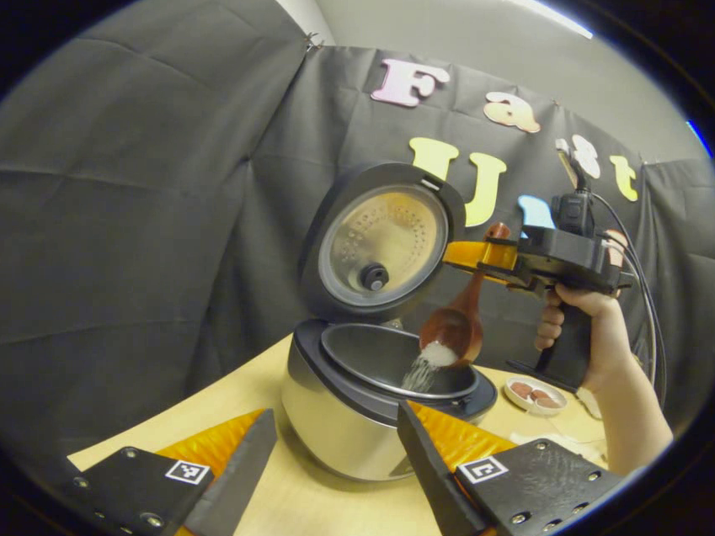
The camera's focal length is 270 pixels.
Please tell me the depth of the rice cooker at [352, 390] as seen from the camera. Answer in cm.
about 22.4cm
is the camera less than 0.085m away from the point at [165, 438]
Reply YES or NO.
NO
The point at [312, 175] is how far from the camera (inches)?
about 33.3in
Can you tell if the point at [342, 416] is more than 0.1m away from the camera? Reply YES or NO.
YES
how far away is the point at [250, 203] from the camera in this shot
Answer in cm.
about 83.2cm
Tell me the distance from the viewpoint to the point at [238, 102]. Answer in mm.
about 660mm
